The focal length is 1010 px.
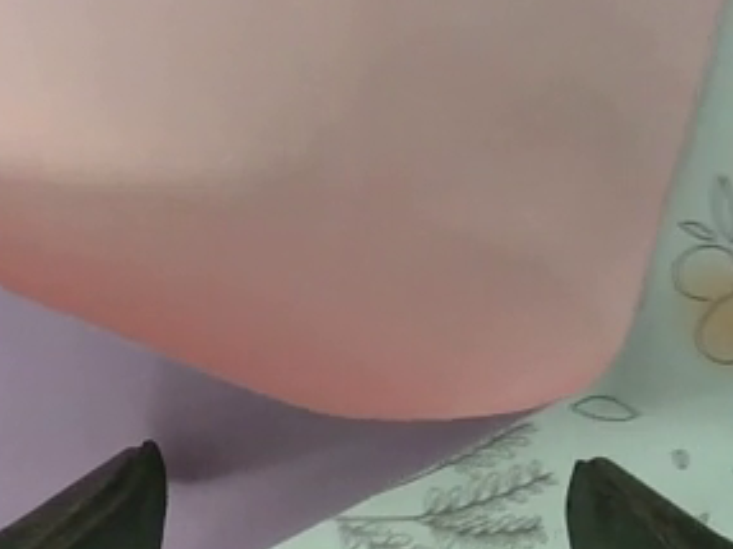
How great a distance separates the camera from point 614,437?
16.1 cm

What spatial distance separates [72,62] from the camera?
159 mm

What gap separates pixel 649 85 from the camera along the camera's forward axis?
0.469 ft

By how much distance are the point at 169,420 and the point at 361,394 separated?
3.5cm

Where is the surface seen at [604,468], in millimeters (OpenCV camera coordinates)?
(33, 27, 136)

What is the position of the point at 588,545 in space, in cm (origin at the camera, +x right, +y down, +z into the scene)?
(3.0, 3.7, 13.5)

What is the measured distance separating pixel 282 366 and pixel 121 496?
0.159ft

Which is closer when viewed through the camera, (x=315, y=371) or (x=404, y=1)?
(x=404, y=1)

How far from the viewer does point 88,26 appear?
6.20 inches

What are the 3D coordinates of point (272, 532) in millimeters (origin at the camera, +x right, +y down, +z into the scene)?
(-17, 47, 181)

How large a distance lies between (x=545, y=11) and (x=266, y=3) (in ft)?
0.13

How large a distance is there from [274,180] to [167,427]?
5.0 cm

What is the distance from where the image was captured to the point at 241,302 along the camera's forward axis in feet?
0.54

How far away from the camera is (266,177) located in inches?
6.20

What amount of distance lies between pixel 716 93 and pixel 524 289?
4.0 centimetres

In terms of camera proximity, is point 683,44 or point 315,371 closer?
point 683,44

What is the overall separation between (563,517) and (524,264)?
0.04 metres

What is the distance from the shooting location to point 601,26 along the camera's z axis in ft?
0.47

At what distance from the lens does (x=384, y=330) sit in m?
0.16

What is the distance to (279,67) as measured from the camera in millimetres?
153
